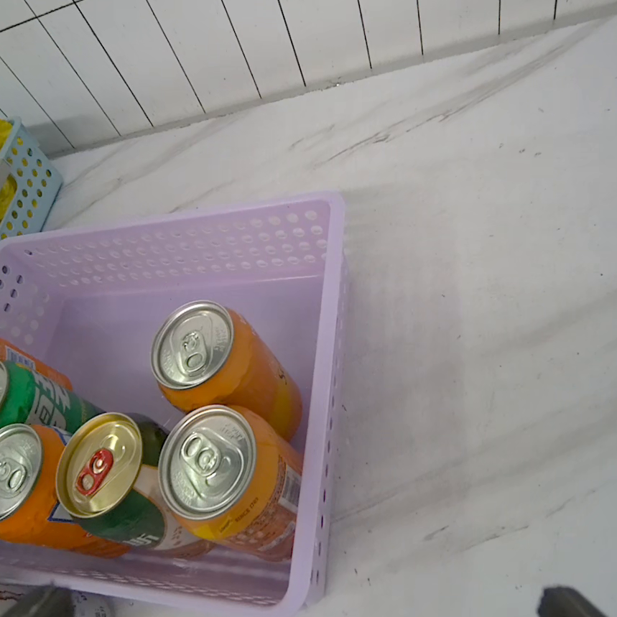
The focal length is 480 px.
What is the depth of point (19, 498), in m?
0.27
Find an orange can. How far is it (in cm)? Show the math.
Position in the image: (230, 465)
Opposite edges: (162, 452), (299, 498)
Apparent span = √((299 - 162)² + (498 - 452)²) = 145 px
Actual span ≈ 7.6 cm
Distance from the camera = focal length × actual span / apparent span = 480 × 7.6 / 145 = 25.2 cm
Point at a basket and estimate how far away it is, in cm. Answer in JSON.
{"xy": [76, 294], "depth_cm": 49.9}
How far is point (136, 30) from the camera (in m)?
0.53
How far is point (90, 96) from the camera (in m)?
0.60
